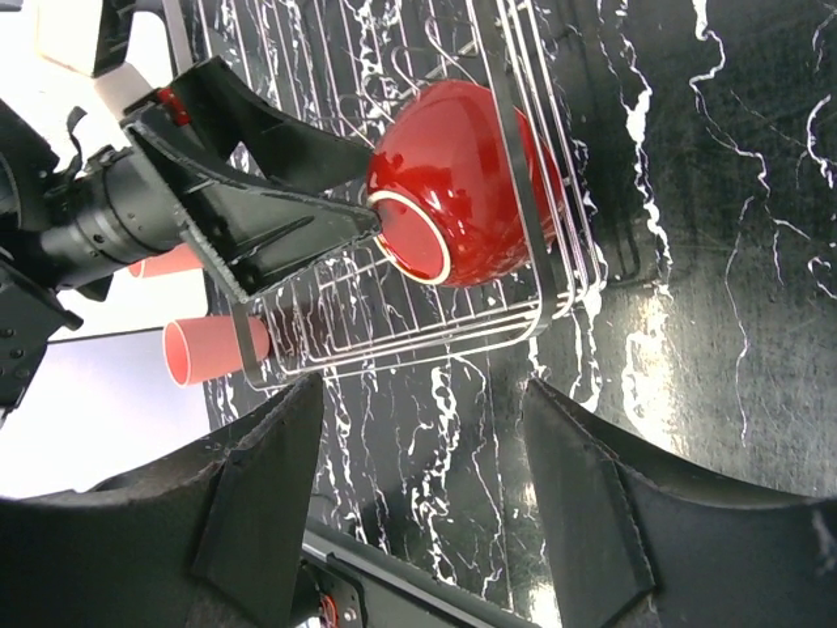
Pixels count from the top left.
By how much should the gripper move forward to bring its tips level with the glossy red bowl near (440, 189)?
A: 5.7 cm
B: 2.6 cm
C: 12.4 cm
C
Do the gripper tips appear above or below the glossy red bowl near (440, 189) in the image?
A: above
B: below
B
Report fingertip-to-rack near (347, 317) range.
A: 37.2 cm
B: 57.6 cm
A
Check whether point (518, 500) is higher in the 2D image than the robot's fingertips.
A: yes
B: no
B
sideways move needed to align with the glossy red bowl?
Right 1.0 cm
